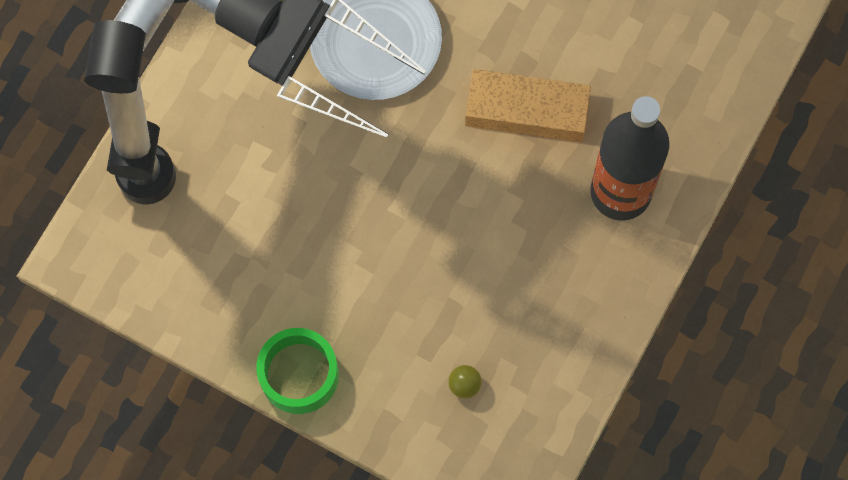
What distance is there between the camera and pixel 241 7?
6.580 feet

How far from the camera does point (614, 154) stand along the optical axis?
2.178m

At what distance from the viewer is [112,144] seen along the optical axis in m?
2.263

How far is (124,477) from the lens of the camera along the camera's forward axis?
9.858ft

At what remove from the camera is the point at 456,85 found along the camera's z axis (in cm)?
241.5

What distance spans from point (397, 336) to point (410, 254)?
0.103 metres

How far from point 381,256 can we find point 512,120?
0.754 feet

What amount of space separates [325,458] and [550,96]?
878 millimetres

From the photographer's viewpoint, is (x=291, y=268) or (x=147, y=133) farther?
(x=291, y=268)

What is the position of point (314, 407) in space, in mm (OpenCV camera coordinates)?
(-129, 198, 2288)

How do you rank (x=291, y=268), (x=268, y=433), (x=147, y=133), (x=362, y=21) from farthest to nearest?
(x=268, y=433) > (x=291, y=268) > (x=147, y=133) > (x=362, y=21)

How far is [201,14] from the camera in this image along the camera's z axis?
2.443 meters

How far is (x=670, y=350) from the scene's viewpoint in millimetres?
3050

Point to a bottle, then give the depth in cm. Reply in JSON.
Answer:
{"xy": [630, 161], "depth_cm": 217.1}

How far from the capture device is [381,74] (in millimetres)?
2415

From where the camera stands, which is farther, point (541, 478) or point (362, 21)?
point (541, 478)

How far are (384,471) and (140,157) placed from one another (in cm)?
46.6

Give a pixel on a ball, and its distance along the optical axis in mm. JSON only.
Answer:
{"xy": [465, 381], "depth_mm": 2274}

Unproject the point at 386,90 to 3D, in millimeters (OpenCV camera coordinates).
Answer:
(-46, -185, 2395)
